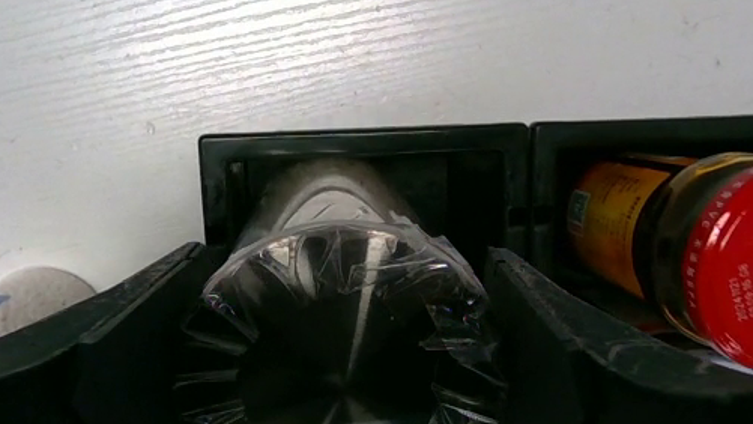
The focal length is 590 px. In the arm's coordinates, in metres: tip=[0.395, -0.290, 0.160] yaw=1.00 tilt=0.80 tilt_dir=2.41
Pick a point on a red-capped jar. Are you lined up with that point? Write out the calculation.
Red-capped jar: at (738, 241)
Where the gripper would land, going straight down: (347, 259)
Offset right in the picture ~ 0.114 m
Offset up in the picture ~ 0.001 m
Picture right, in the arm's axes = (cos(yaw), sin(yaw)) = (cos(1.00), sin(1.00)) = (0.540, 0.841)
Picture up, in the arm's axes = (-sin(yaw), cos(yaw)) = (-0.841, 0.540)
Move = offset right * picture right + offset up * picture up = 0.114 * (0.540, 0.841) + 0.001 * (-0.841, 0.540) = (0.061, 0.096) m
Target = tip + move = (0.395, -0.290) + (0.061, 0.096) = (0.456, -0.194) m
Length of the move = sqrt(0.061**2 + 0.096**2) = 0.114 m
Lined up (within 0.02 m)? 0.114 >= 0.02, so no
